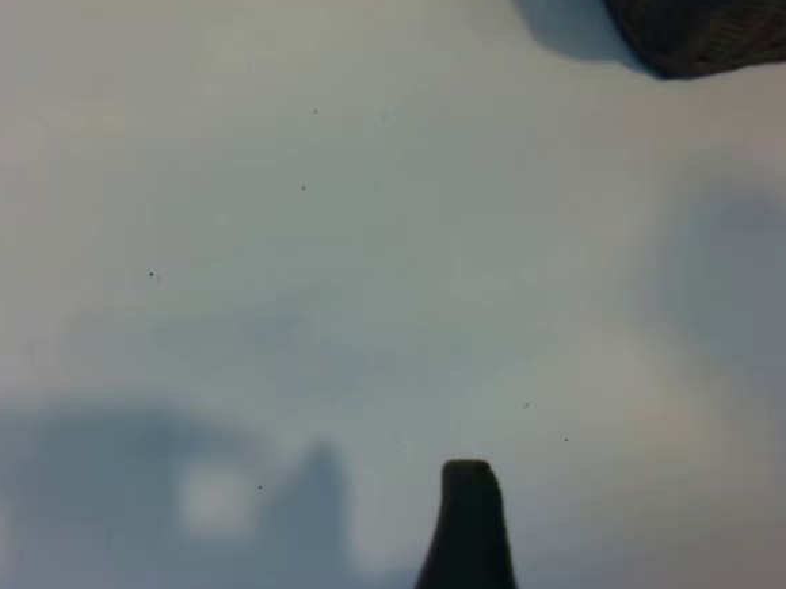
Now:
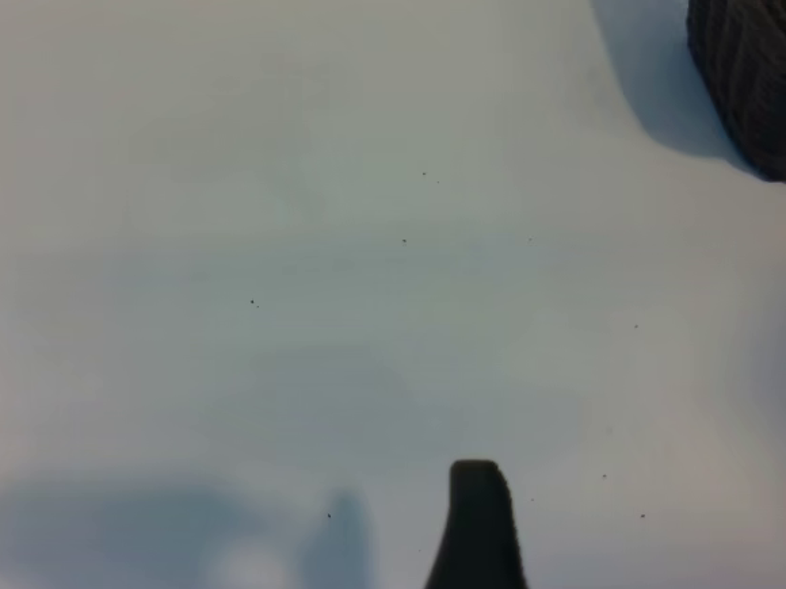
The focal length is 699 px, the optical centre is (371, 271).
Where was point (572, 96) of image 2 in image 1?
[464, 10]
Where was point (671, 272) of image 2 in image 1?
[574, 186]
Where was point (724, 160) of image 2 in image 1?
[617, 62]
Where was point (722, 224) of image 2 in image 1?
[620, 129]
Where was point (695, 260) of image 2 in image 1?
[596, 170]
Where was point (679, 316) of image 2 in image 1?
[584, 229]
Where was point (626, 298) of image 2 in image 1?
[533, 218]
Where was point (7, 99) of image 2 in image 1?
out of view
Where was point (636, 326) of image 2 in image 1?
[544, 245]
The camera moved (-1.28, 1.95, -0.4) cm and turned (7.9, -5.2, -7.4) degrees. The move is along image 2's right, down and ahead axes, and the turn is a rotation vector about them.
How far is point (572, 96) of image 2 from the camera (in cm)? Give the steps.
Match in image 1: (464, 10)
Lens distortion: small
Corrected for the turn = (464, 10) rotated by (-7.9, 5.2, 7.4) degrees = (551, 129)
Parallax in y = 129 - 96 = 33 px
Pixels from centre = 129 - 271 = -142 px
Depth = (focal length * move down - pixels from centre * move ahead) / parallax = (699 * 1.95 - (-142) * (-0.4)) / 33 = (1363.05 - 56.8) / 33 = 1306.25 / 33 = 39.6 cm
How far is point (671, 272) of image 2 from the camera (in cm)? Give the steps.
Match in image 1: (574, 186)
Lens distortion: small
Corrected for the turn = (574, 186) rotated by (-7.9, 5.2, 7.4) degrees = (647, 313)
Parallax in y = 313 - 272 = 41 px
Pixels from centre = 313 - 271 = 42 px
Depth = (focal length * move down - pixels from centre * move ahead) / parallax = (699 * 1.95 - 42 * (-0.4)) / 41 = (1363.05 - (-16.8)) / 41 = 1379.85 / 41 = 33.7 cm
